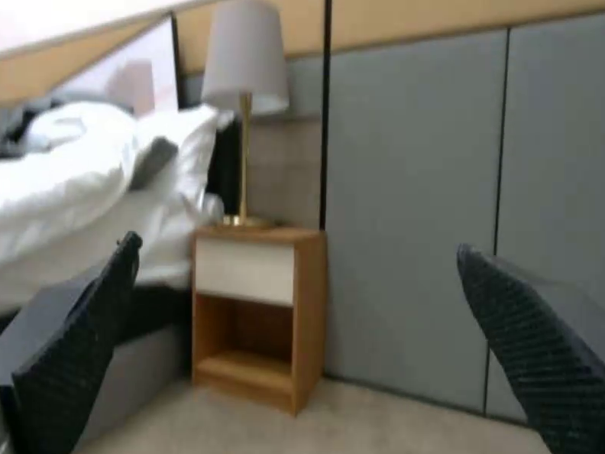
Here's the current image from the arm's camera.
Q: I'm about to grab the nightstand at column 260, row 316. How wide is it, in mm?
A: about 468 mm
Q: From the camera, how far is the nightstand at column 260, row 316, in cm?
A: about 145.3 cm
